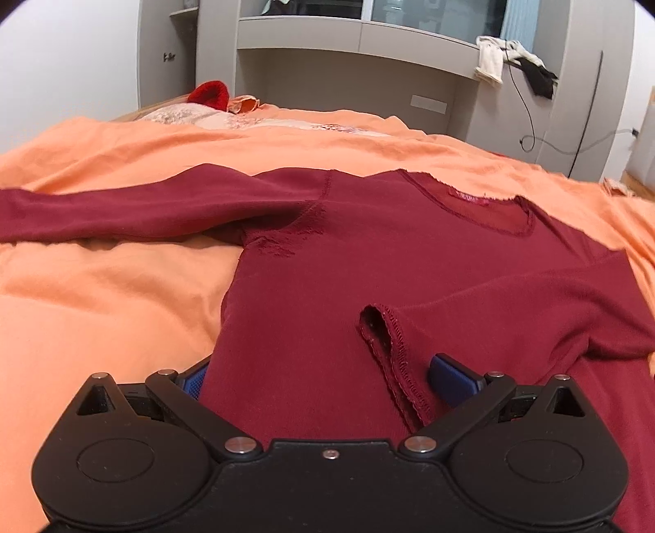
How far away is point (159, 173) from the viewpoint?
0.33 metres

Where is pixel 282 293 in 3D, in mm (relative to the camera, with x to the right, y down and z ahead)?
(-36, 5, 197)

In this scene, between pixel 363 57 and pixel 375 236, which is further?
pixel 363 57

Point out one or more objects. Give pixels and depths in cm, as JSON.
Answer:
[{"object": "shirt", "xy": [368, 266], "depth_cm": 23.4}]

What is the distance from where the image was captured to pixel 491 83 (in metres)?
1.21

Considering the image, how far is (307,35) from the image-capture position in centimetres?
124.5

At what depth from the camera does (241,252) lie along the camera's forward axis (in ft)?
0.81

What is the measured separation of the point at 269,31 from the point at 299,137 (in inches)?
57.94

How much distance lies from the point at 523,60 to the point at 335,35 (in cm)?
106.2

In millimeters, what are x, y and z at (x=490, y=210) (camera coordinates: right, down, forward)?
(197, -96, 350)

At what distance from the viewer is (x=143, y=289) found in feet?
0.56

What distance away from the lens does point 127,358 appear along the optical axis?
12.9cm

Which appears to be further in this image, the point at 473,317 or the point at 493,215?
the point at 493,215

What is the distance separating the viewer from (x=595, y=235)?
1.196 feet

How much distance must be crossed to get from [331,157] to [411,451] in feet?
1.32

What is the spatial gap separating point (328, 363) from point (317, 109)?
2.28 metres

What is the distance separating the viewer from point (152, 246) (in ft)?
0.70

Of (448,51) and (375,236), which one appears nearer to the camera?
(375,236)
